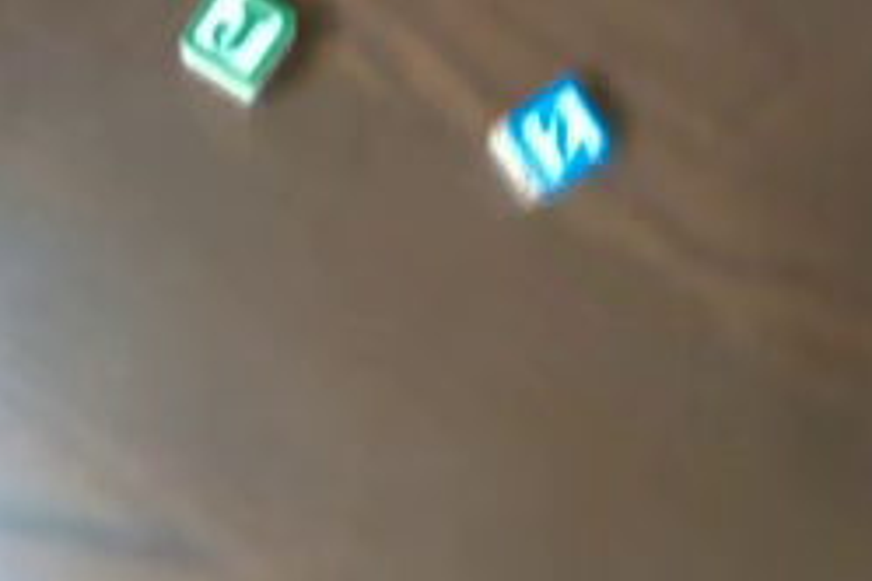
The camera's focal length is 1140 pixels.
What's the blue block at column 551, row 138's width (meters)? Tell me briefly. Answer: The blue block at column 551, row 138 has a width of 0.040 m.
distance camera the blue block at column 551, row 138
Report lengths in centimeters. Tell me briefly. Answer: The camera is separated from the blue block at column 551, row 138 by 39.7 cm.
